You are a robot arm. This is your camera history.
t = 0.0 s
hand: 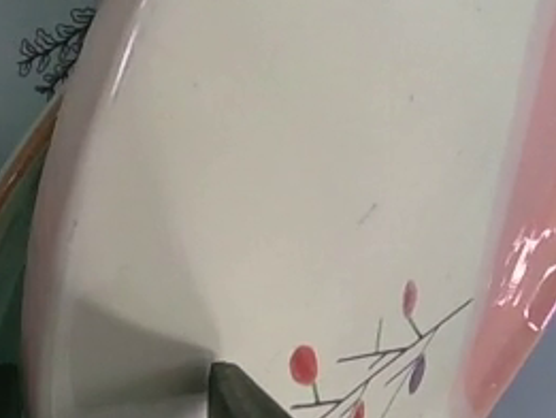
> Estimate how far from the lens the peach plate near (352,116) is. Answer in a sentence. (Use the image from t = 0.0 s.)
The depth is 157 mm.
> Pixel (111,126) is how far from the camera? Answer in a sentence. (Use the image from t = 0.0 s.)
It's roughly 107 mm from the lens.
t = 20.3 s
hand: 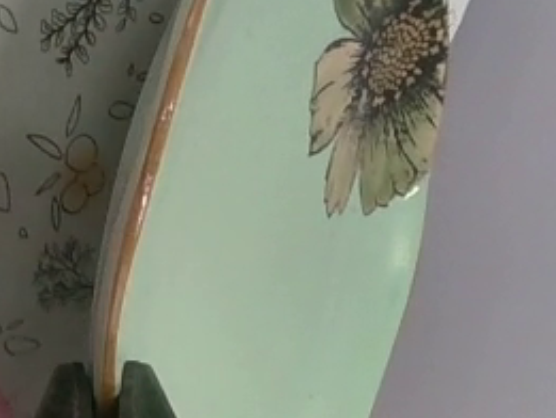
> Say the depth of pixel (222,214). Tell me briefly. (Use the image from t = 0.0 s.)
Estimated at 135 mm.
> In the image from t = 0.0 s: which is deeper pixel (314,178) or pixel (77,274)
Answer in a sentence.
I think pixel (314,178).
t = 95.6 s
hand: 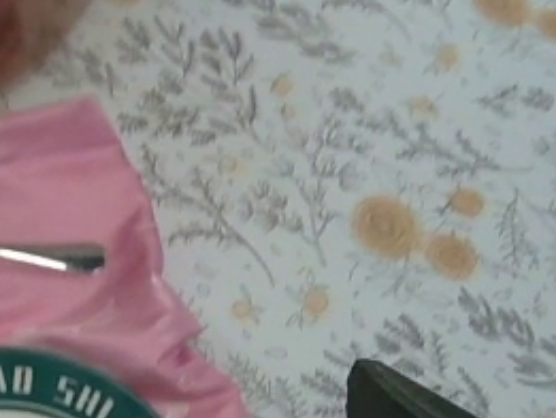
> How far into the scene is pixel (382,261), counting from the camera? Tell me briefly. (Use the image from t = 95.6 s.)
Somewhere near 485 mm.
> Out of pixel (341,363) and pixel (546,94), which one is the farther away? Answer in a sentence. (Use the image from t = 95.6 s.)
The farther one is pixel (546,94).
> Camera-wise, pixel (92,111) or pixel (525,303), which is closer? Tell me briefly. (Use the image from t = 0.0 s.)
Looks like pixel (92,111).
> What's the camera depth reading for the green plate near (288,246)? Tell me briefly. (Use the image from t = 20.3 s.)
Approximately 227 mm.
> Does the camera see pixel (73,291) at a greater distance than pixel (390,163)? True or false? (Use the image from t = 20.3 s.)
False
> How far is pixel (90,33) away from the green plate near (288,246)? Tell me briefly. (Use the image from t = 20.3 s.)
Estimated: 84 mm.
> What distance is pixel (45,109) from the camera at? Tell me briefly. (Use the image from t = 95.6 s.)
About 438 mm.
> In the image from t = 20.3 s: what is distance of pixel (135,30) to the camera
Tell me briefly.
Roughly 181 mm from the viewpoint.
